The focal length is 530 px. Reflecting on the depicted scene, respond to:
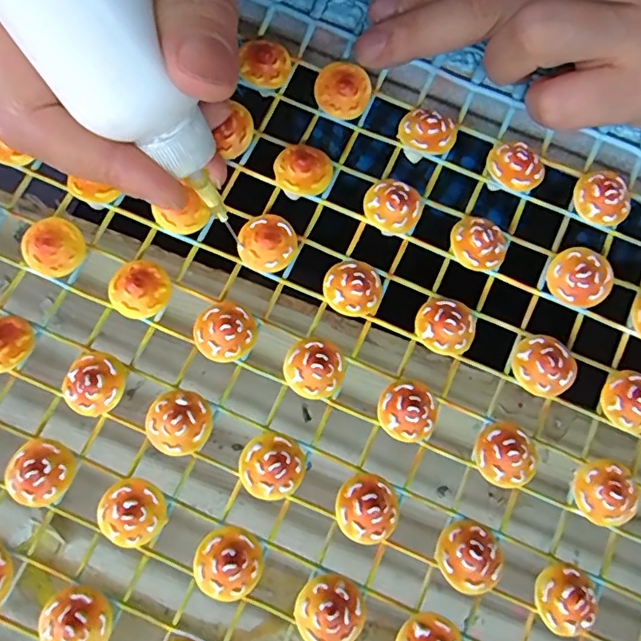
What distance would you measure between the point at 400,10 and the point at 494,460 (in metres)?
0.159

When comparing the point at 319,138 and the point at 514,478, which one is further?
the point at 319,138

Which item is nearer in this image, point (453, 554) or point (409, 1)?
point (453, 554)

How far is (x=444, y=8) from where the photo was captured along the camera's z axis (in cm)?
17.8

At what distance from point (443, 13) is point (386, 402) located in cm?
13.1

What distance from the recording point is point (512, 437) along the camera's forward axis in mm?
166

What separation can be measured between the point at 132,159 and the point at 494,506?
16.6 cm

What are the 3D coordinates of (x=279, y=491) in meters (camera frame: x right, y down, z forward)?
(-0.012, 0.052, 0.162)

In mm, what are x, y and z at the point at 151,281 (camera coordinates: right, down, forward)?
(-56, -13, 175)

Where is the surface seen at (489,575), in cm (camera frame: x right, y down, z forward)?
(5.0, 7.6, 15.8)

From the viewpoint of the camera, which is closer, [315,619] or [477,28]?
[315,619]

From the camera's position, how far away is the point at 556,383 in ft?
0.561

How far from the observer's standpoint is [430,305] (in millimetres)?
177

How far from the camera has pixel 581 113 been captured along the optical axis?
169mm

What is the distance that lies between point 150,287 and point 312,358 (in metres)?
0.058

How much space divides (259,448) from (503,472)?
0.249 feet

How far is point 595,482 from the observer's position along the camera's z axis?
0.164m

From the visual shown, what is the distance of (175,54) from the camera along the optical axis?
0.114 m

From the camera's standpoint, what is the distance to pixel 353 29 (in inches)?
7.91

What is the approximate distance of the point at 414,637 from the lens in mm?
153

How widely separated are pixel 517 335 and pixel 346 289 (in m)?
0.061
